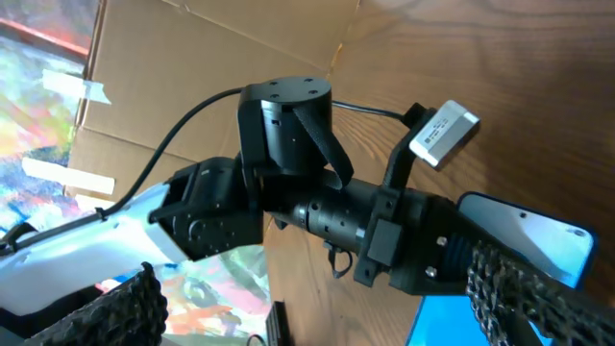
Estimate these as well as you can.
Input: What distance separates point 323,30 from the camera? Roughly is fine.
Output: The camera is 85 cm from point 323,30.
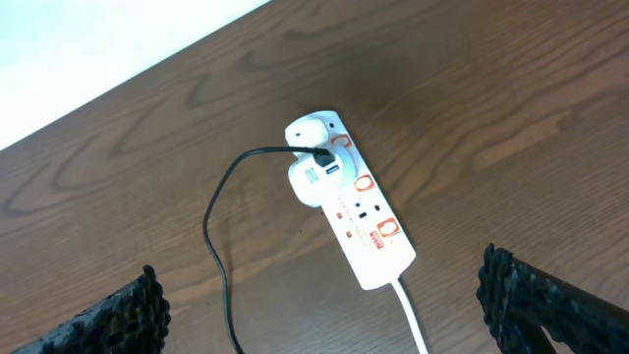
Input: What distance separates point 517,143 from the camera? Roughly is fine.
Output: The camera is 35 cm from point 517,143.
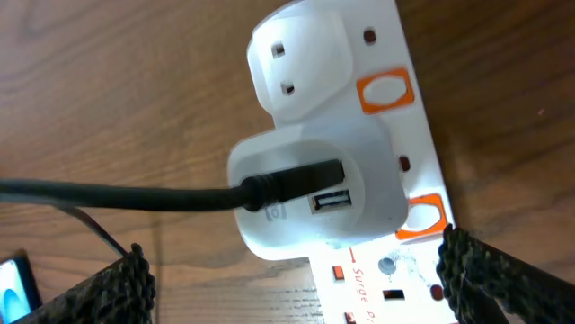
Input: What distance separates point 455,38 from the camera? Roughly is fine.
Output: The camera is 13 cm from point 455,38.
